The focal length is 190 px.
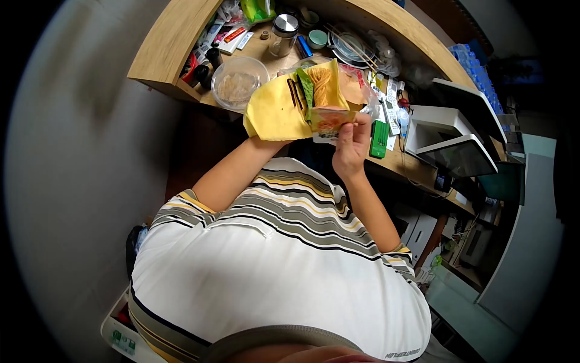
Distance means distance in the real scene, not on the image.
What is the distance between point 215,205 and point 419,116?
2.567ft

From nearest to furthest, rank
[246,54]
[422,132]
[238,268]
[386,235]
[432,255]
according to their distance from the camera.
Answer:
[238,268], [386,235], [246,54], [422,132], [432,255]

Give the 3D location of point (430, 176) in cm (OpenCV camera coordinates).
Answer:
(71.9, -0.1, 71.8)

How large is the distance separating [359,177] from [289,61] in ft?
1.543

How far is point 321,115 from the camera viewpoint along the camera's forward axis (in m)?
0.232

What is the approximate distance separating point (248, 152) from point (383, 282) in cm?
30.2

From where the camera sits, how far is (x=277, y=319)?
13.2 cm

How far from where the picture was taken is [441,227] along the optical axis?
3.705 ft

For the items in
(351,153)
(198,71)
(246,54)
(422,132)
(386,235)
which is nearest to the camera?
(351,153)

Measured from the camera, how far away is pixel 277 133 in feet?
1.006

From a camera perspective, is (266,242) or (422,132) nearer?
(266,242)

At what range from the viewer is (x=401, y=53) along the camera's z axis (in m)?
0.500

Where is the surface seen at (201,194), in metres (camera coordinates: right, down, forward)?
(-0.170, 0.034, 0.343)

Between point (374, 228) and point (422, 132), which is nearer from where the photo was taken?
point (374, 228)

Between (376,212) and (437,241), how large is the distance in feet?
4.892

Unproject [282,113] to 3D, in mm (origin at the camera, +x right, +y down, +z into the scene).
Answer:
(-6, -106, 302)

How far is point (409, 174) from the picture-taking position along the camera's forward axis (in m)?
0.697

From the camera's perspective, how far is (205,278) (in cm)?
16.2

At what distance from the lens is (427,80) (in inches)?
19.83

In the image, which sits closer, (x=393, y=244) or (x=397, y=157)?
(x=393, y=244)

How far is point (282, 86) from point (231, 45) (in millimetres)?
390

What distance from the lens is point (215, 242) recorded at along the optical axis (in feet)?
0.674

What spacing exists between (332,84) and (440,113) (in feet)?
1.587
